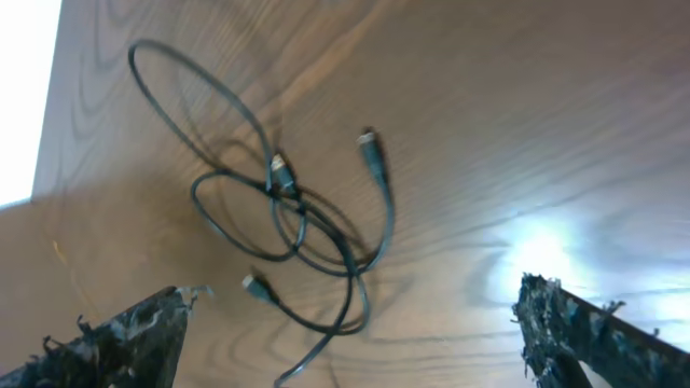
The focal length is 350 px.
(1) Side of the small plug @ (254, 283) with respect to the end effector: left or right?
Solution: left
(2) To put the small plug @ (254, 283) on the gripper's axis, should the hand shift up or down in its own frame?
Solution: down
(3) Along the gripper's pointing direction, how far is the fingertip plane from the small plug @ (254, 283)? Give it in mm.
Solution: 271 mm
